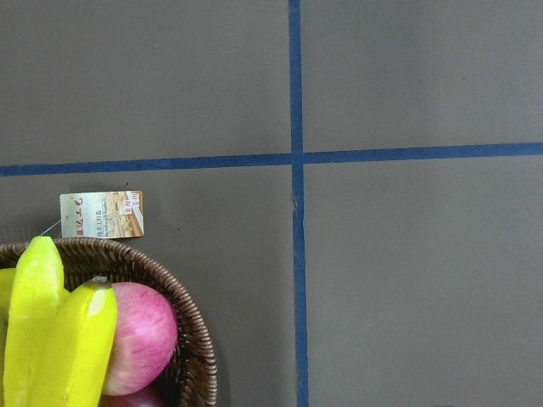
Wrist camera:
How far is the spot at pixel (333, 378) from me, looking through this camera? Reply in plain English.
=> That's 0.343 m.
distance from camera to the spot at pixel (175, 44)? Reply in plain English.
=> About 0.360 m from the camera.
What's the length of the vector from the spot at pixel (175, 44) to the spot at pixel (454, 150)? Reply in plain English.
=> Best guess: 0.264 m.
